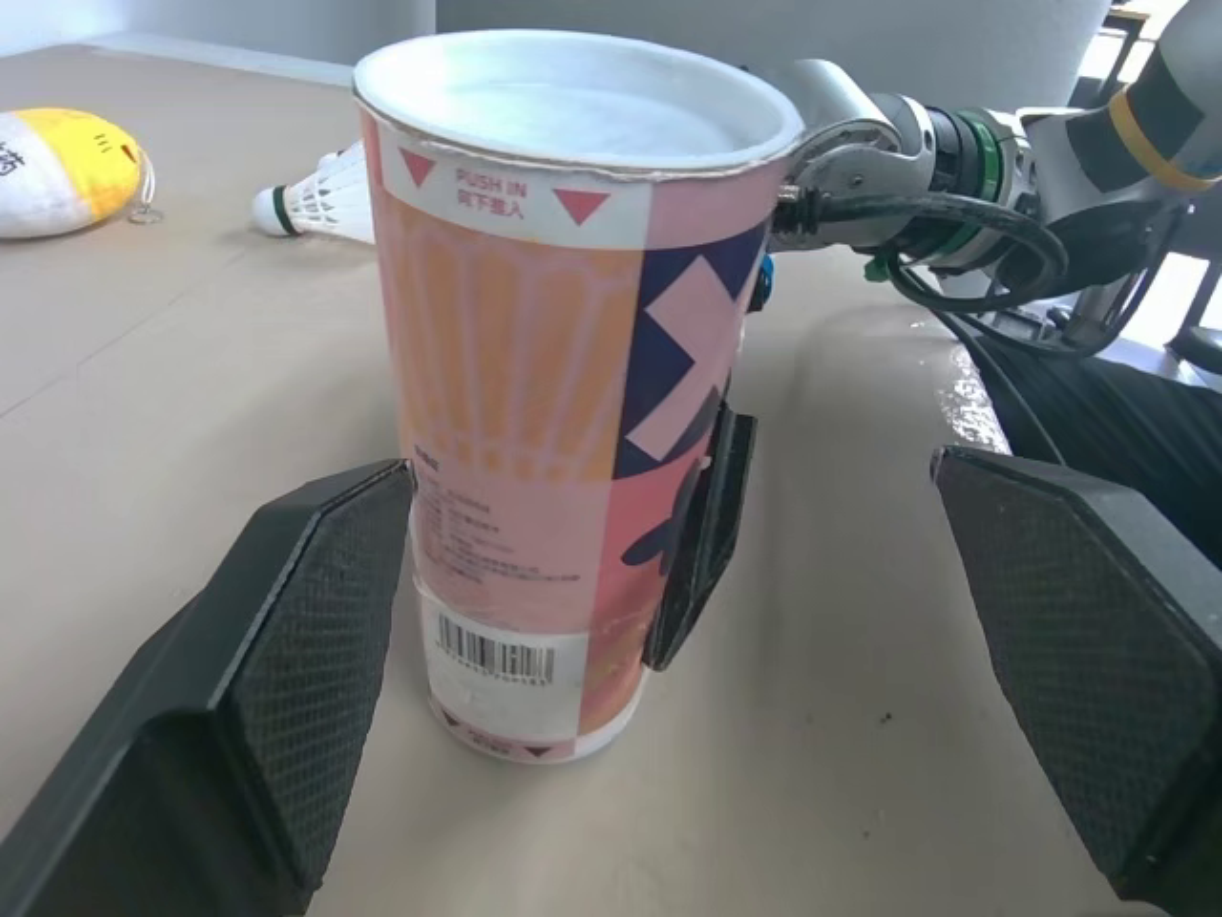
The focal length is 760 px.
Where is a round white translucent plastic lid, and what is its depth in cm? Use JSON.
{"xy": [569, 96], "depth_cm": 12.9}
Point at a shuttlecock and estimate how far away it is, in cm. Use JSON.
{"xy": [329, 201], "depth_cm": 37.0}
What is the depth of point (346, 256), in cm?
40.8
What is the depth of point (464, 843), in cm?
17.2
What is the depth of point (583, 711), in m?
0.17
